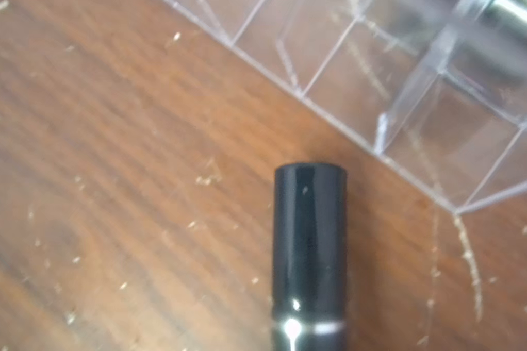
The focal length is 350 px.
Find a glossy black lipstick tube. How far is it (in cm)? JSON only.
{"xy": [309, 188], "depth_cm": 9.5}
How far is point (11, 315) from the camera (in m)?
0.125
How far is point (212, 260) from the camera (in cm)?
11.5
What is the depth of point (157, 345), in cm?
11.5
